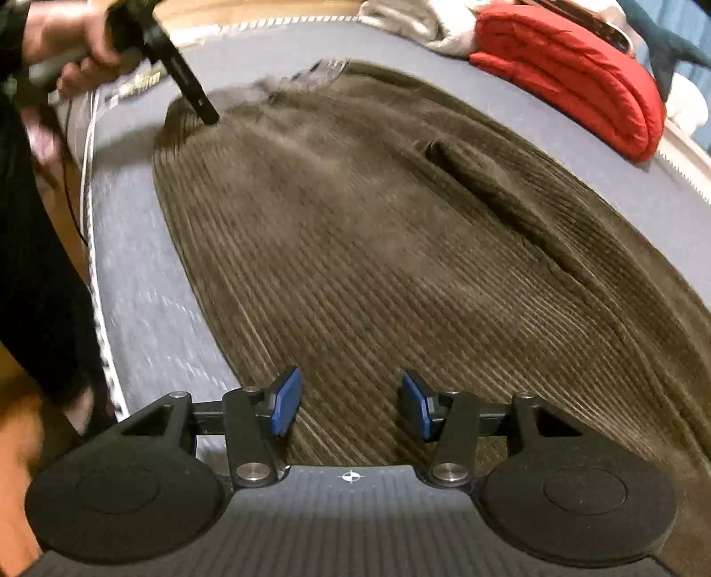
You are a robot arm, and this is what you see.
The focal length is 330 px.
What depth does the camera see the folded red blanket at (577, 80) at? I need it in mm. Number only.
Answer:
552
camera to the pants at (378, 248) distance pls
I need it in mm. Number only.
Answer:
232
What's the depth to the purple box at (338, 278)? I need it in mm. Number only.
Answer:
not in frame
